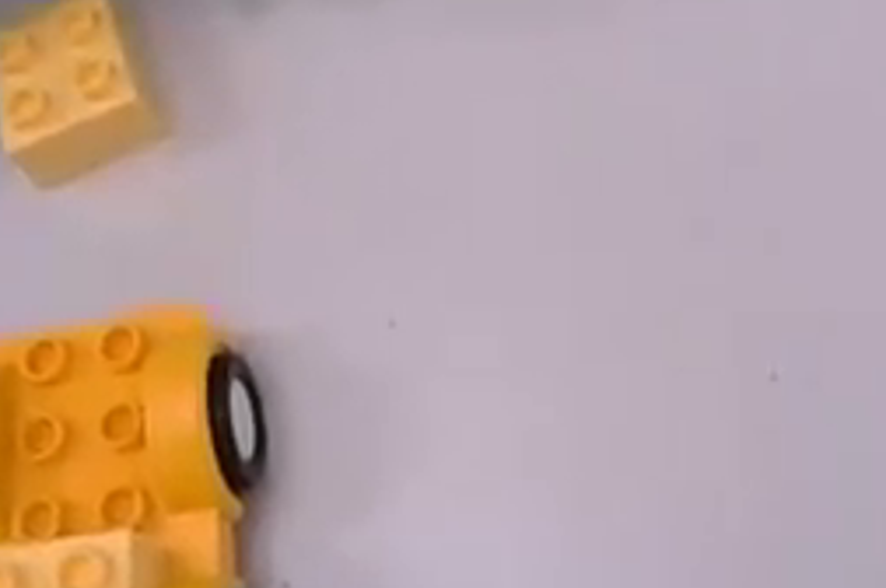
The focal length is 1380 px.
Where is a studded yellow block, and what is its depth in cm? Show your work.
Position in the image: (75, 106)
Endpoints: (30, 14), (95, 165)
Span in the image = √((95 - 30)² + (165 - 14)²) = 164 px
Real span ≈ 3.9 cm
Depth = focal length × real span / span in the image = 1380 × 3.9 / 164 = 32.8 cm
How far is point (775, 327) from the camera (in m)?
0.274
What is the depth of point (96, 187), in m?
0.316
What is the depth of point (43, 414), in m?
0.265
